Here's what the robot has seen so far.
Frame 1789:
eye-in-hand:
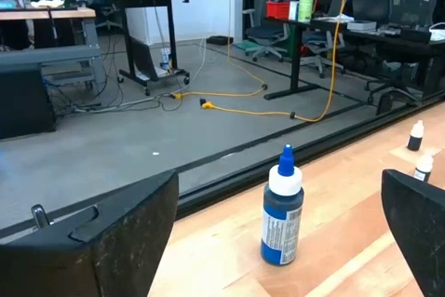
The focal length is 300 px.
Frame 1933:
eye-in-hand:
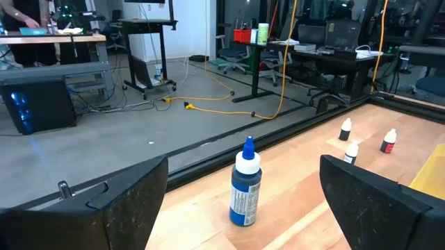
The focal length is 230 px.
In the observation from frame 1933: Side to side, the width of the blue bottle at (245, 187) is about 32 millimetres.
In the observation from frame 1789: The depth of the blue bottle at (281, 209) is 248 millimetres.
